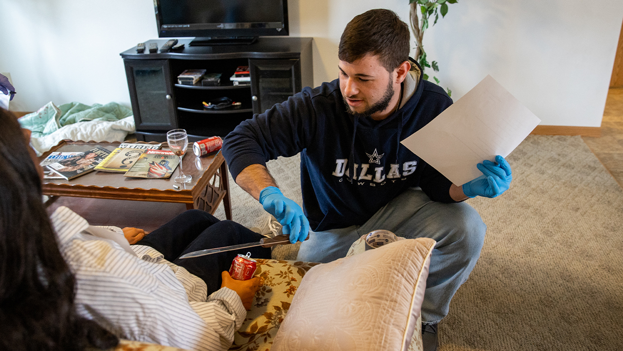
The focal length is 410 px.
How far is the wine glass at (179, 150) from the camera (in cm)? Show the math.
Edge pixels: (176, 128), (183, 183)
Actual size ≈ 20.5 cm
Apparent size = √((183 - 176)² + (183 - 128)²) = 55 px
Depth = focal length × actual size / apparent size = 410 × 20.5 / 55 = 152.8 cm
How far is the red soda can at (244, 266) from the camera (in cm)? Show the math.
Edge pixels: (247, 252), (246, 280)
Actual size ≈ 7.0 cm
Apparent size = √((247 - 246)² + (280 - 252)²) = 28 px
Depth = focal length × actual size / apparent size = 410 × 7.0 / 28 = 102.5 cm
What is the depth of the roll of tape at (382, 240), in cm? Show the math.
Edge pixels: (365, 246), (396, 237)
Actual size ≈ 8.0 cm
Apparent size = √((396 - 365)² + (246 - 237)²) = 32 px
Depth = focal length × actual size / apparent size = 410 × 8.0 / 32 = 102.5 cm
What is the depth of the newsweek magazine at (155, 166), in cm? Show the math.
Edge pixels: (124, 176), (179, 158)
Actual size ≈ 23.5 cm
Apparent size = √((179 - 124)² + (176 - 158)²) = 58 px
Depth = focal length × actual size / apparent size = 410 × 23.5 / 58 = 166.1 cm
